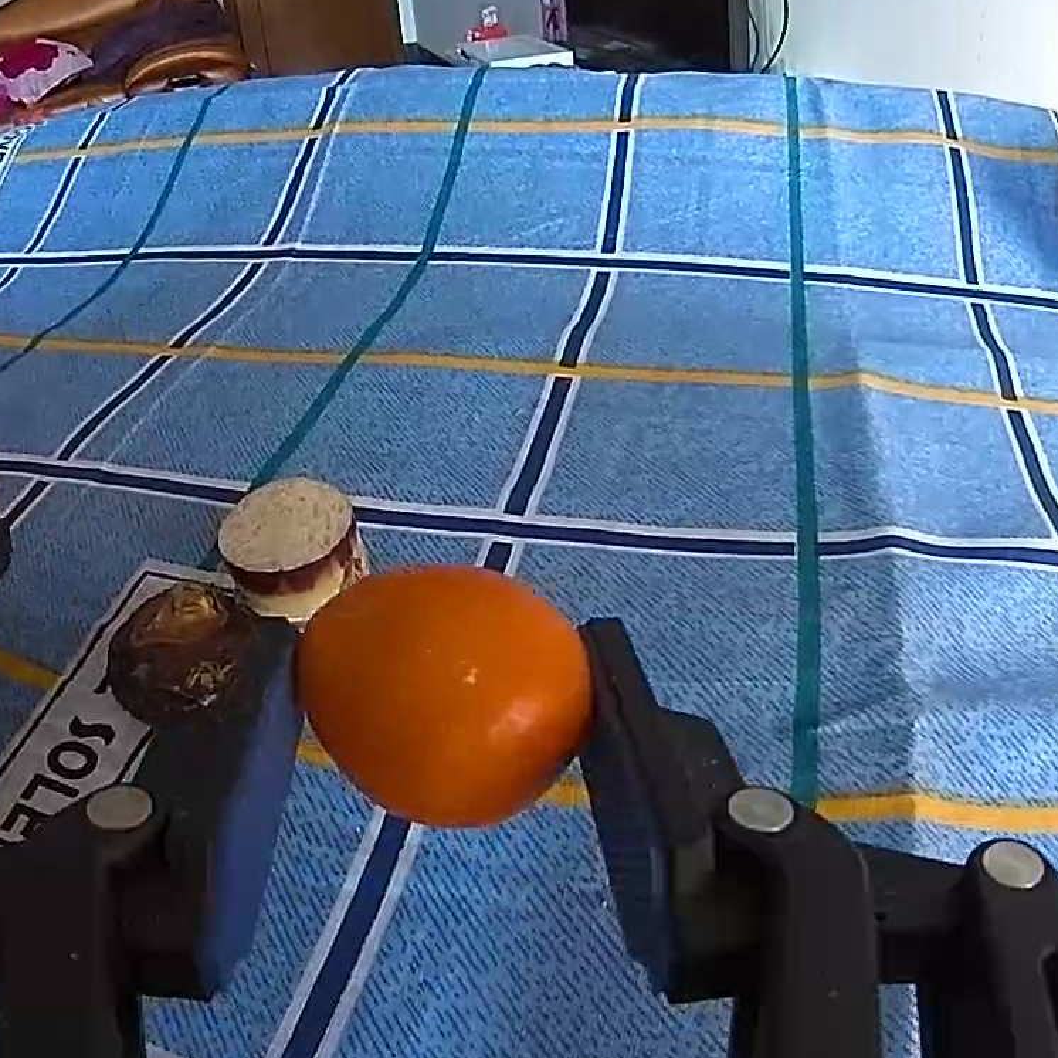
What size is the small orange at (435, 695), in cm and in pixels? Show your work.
True size ≈ 3.3 cm
Edge pixels: (351, 781), (536, 595)
Size in the image = √((536 − 351)² + (781 − 595)²) = 262 px
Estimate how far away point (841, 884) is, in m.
0.065
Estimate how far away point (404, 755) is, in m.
0.097
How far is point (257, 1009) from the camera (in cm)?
12.9
